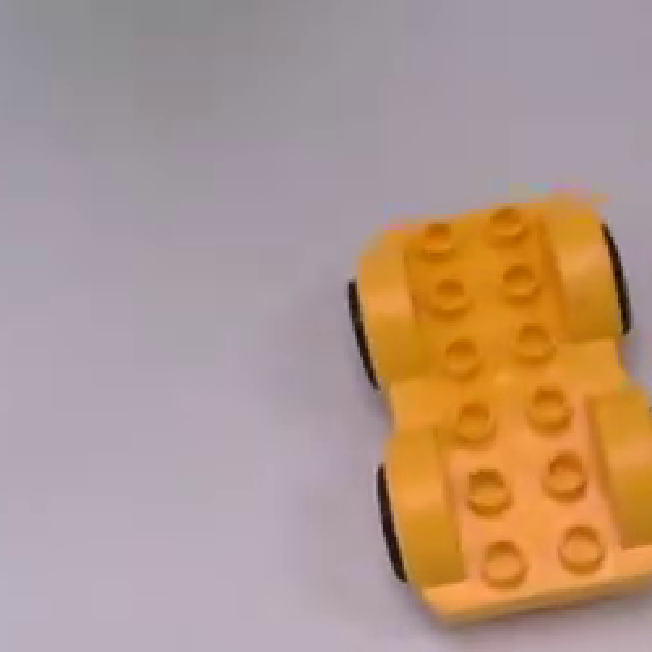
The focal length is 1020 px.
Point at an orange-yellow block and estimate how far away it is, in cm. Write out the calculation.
Location: (530, 486)
Edges: (395, 432), (635, 384)
Span in pixels = √((635 − 395)² + (432 − 384)²) = 245 px
True span ≈ 5.2 cm
Depth = focal length × true span / span in pixels = 1020 × 5.2 / 245 = 21.6 cm
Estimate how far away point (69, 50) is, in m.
0.314
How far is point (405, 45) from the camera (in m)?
0.292
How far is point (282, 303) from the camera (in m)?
0.264
